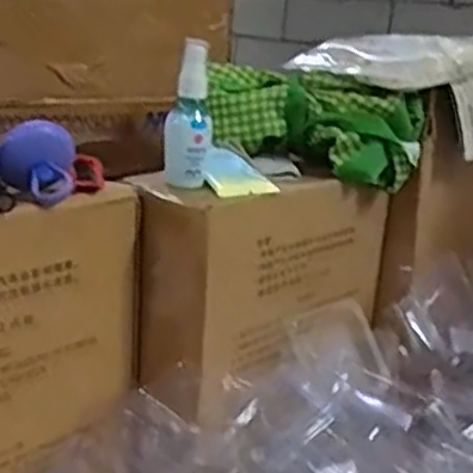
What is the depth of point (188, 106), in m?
0.68
